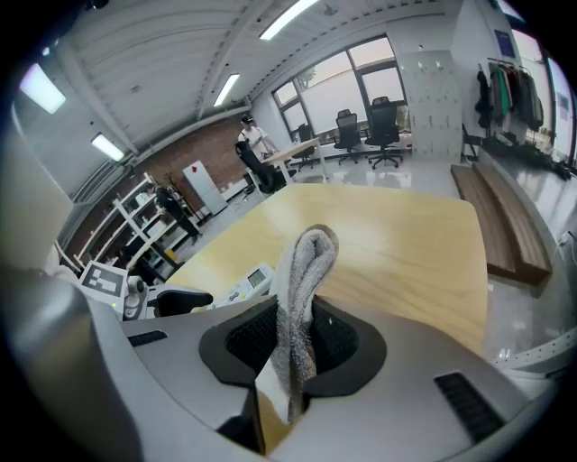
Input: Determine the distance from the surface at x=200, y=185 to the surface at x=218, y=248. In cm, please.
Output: 380.9 centimeters
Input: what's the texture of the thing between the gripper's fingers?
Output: soft and fuzzy, like terry cloth
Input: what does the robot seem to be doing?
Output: it seems to be picking up or moving a grey towel over a wooden table.
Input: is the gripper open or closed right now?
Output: it's closed around a piece of cloth.
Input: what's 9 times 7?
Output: 63
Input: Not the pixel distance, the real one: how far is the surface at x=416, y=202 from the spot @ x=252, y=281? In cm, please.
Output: 35.1 centimeters
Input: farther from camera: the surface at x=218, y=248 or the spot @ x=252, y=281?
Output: the surface at x=218, y=248
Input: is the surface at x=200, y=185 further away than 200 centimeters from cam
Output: yep
